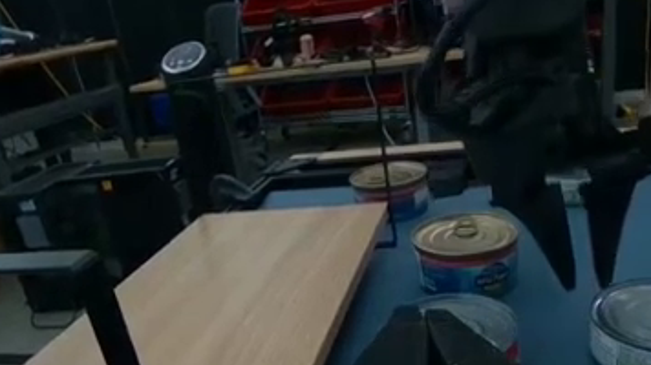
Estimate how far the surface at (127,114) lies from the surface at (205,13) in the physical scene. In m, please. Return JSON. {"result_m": 0.779}
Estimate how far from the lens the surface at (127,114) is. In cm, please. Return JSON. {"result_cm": 368.2}
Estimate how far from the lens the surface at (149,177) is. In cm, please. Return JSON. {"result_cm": 238.6}
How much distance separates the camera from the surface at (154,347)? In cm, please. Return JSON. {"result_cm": 37.0}
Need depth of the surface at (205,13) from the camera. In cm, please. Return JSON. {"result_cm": 380.7}
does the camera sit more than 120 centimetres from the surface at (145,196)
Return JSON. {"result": true}
